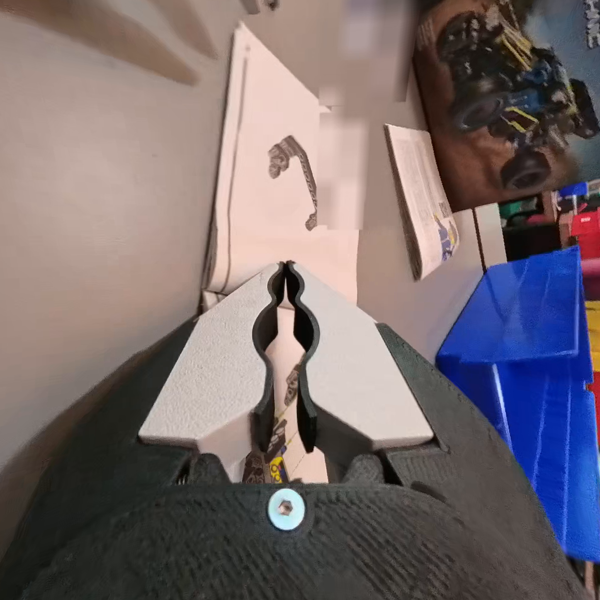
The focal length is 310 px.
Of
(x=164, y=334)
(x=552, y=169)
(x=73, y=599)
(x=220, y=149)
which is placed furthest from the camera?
(x=552, y=169)

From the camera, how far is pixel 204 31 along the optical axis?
0.442 feet

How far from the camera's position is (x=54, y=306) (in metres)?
0.091

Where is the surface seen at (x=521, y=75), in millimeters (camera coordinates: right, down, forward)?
(190, -194, 272)

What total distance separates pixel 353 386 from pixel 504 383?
1.775 ft

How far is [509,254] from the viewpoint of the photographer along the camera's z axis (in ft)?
5.580

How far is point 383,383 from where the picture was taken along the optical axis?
0.077 metres

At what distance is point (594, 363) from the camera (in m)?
1.556

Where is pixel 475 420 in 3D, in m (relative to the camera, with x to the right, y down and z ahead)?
(0.038, 0.026, 0.070)

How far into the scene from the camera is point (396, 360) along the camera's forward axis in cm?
8.4

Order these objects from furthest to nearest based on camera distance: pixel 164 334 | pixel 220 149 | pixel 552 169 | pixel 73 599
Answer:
1. pixel 552 169
2. pixel 220 149
3. pixel 164 334
4. pixel 73 599

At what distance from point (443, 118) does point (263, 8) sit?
228mm

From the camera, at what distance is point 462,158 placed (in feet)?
1.070

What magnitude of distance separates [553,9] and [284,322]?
0.326 metres

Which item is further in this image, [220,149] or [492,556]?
[220,149]

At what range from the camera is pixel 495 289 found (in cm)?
39.9

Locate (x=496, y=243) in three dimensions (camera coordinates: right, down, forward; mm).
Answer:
(329, -97, 538)

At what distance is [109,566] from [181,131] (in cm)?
13.6

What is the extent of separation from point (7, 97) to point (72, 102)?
0.055ft

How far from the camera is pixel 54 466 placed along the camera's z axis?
58 mm

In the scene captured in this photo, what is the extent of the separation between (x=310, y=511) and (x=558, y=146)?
0.364 meters

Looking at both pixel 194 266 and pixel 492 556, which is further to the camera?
pixel 194 266

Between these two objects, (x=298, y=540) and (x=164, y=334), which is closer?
(x=298, y=540)
